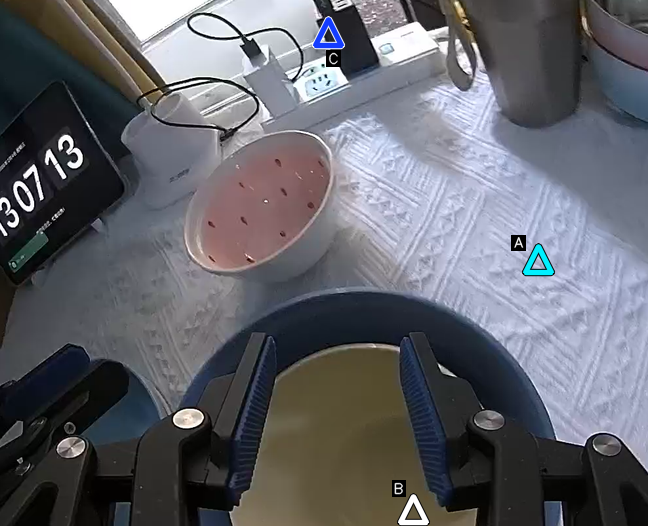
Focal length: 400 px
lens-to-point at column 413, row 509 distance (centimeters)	16.9
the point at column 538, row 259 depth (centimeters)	21.8
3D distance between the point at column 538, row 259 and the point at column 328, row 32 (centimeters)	25.1
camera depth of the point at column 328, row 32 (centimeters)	30.7
